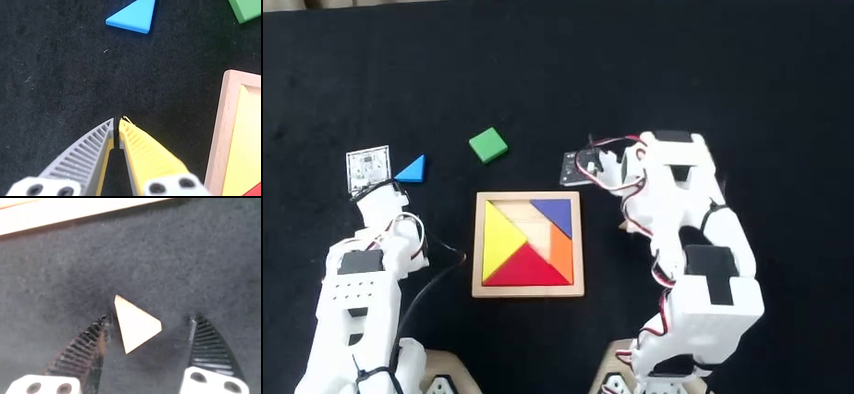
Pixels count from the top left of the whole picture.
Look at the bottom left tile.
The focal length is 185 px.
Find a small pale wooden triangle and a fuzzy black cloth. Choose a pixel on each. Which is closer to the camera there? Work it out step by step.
Small pale wooden triangle: at (135, 325), depth: about 12.2 cm
Fuzzy black cloth: at (211, 259), depth: about 9.6 cm
Compare the depths: 9.6 < 12.2
Closer: fuzzy black cloth
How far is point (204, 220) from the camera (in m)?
0.088
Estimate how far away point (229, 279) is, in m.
0.101
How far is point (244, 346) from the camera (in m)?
0.122
